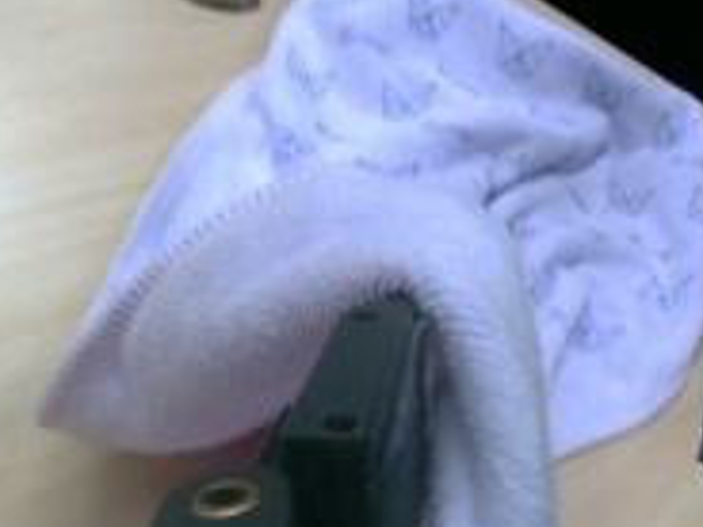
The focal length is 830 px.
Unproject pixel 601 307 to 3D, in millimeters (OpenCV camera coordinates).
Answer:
(105, 18, 335)

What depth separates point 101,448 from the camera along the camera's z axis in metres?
0.249

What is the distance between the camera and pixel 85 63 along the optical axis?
409mm

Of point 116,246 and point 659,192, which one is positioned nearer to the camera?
point 116,246

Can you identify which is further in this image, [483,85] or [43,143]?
[483,85]

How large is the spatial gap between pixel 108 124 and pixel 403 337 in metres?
0.309

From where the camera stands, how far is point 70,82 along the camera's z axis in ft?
1.292

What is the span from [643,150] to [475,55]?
0.096 m

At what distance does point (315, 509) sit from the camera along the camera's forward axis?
0.073 metres

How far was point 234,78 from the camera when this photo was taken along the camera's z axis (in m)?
0.429

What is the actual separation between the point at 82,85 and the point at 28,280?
0.130 metres

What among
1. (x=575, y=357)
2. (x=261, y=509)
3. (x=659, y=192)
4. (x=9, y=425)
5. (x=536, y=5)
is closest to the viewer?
(x=261, y=509)

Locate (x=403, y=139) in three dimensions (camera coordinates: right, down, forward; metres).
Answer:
(0.024, -0.055, 0.373)

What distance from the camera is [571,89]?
40.6 cm

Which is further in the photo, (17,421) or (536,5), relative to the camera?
(536,5)

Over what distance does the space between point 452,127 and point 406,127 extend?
21 millimetres

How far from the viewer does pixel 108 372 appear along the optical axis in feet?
0.645

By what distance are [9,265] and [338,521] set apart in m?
0.254

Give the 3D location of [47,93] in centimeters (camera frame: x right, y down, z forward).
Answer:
(-12.7, -7.2, 38.3)

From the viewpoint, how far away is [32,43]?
16.14 inches

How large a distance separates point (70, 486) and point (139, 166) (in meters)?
0.156

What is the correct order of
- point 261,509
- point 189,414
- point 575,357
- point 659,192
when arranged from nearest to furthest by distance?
1. point 261,509
2. point 189,414
3. point 575,357
4. point 659,192

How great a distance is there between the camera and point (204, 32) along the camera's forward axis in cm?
45.8
